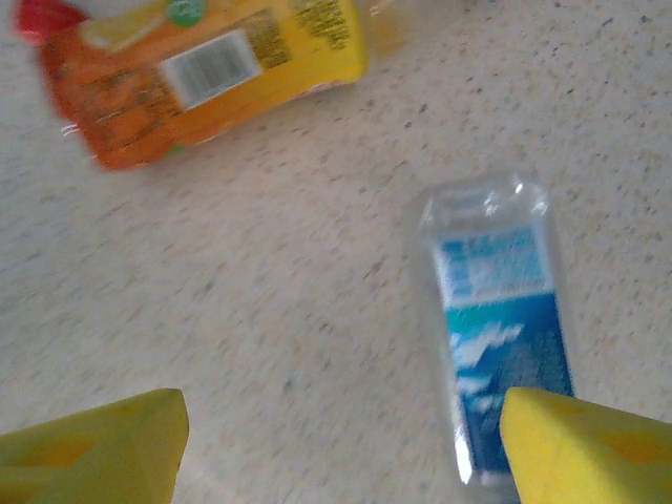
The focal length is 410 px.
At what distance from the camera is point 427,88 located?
0.686ft

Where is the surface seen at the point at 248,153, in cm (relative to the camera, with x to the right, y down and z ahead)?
(-4.6, -5.3, 21.1)

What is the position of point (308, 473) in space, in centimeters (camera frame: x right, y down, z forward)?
(-1.5, 10.7, 20.2)

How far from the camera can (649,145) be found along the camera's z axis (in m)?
0.20

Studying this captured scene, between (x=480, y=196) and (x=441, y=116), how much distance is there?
69mm

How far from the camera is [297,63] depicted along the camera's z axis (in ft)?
0.54

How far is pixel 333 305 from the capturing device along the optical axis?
0.21 m

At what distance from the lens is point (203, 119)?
0.17 metres

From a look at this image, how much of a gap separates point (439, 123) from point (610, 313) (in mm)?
126

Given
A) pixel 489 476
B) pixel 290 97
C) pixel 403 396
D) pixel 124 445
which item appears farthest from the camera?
pixel 403 396

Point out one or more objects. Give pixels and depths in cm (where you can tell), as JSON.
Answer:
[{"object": "clear blue-labelled bottle", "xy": [504, 326]}, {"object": "orange bottle", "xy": [210, 74], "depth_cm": 16.0}]

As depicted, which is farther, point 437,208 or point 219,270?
point 219,270

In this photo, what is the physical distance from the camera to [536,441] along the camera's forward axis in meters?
0.08

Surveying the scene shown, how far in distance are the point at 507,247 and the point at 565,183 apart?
8.0 centimetres

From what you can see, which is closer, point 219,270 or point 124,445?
point 124,445

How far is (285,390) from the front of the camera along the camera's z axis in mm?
205

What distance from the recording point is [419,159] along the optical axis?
20.8 centimetres

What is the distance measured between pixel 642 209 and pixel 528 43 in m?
0.10
